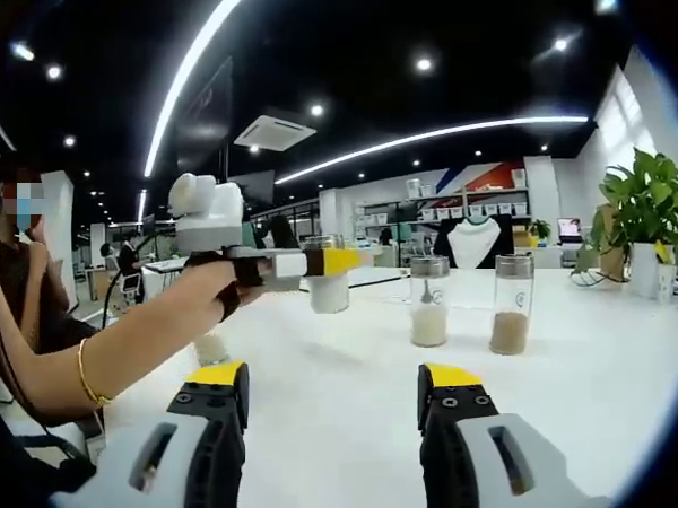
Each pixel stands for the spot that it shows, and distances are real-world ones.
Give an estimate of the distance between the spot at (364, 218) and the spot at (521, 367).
approx. 548 centimetres
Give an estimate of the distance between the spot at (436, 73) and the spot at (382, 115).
approx. 122 centimetres
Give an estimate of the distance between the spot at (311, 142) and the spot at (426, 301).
approx. 430 centimetres
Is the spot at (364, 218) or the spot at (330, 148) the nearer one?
the spot at (330, 148)
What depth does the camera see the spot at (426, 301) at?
approx. 29 centimetres
